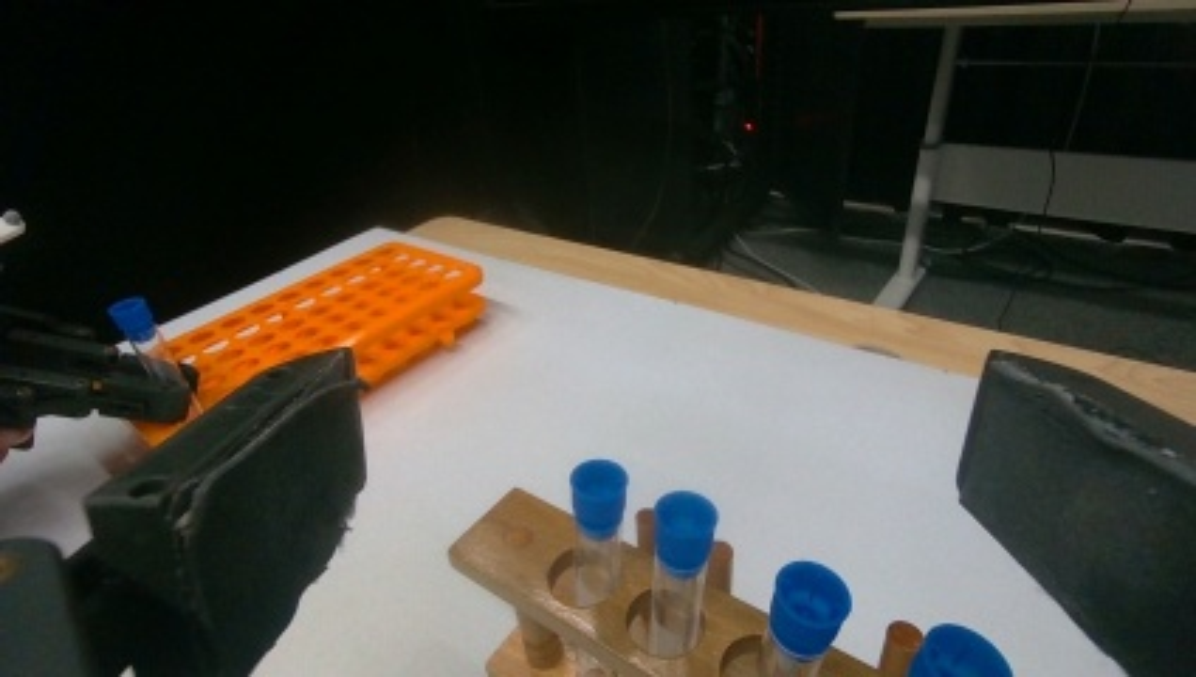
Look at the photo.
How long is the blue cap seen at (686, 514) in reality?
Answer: 22 millimeters
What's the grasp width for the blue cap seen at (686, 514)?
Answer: 14 millimeters
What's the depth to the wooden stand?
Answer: 201 millimeters
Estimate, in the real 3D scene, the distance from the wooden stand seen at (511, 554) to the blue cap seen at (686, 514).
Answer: 71 millimeters
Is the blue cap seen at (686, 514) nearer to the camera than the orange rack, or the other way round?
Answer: The blue cap
